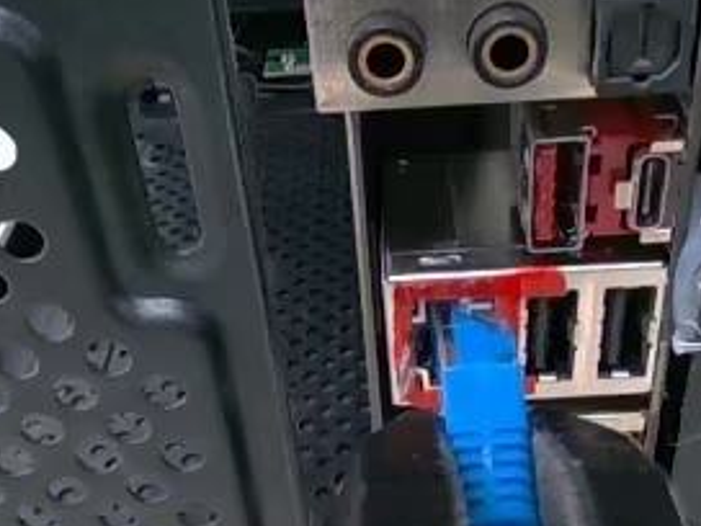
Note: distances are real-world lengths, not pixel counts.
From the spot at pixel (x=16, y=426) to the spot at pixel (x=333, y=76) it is 0.061 m.
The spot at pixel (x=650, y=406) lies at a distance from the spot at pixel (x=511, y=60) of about 0.052 m.
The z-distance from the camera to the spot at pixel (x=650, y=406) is 0.139 m.
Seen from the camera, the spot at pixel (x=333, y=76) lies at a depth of 0.122 m.
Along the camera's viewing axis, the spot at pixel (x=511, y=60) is 0.122 m out.
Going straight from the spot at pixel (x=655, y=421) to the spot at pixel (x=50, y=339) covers 0.083 m.
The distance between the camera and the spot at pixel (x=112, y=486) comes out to 0.138 m.
